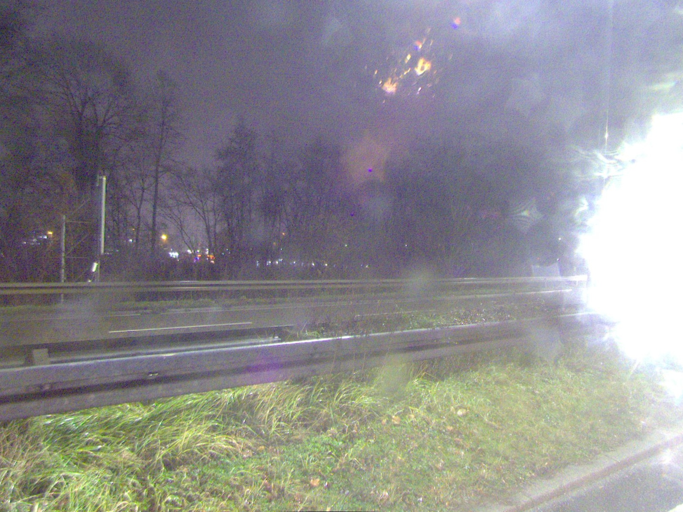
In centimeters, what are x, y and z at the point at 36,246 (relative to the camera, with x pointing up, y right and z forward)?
(26, -900, 1219)

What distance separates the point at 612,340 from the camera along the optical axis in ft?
20.8

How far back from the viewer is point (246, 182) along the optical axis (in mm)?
40479

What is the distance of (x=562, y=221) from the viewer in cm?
3795

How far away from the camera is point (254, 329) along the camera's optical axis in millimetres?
8379

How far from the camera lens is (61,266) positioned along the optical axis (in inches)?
575

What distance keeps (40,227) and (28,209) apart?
3.14 feet

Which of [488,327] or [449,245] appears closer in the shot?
[488,327]

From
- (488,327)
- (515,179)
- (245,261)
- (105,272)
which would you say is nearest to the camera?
(488,327)

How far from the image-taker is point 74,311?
11074 mm

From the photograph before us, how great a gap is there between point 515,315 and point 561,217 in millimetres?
37313

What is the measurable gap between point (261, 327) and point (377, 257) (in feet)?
47.6

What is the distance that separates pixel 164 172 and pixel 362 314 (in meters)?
36.1

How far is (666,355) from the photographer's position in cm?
613

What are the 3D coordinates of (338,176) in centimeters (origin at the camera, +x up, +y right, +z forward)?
(792, -37, 4329)

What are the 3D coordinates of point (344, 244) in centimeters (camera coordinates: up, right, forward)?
(60, 14, 2198)

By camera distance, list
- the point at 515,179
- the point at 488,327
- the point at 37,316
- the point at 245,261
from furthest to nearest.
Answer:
the point at 515,179 > the point at 245,261 > the point at 37,316 > the point at 488,327

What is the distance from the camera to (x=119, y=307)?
11657 mm

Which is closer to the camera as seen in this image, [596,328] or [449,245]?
[596,328]

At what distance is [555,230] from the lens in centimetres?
3770

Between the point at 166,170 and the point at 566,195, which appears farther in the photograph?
the point at 166,170

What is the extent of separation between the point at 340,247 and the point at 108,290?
11.1 meters

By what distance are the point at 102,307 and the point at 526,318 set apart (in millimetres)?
10917
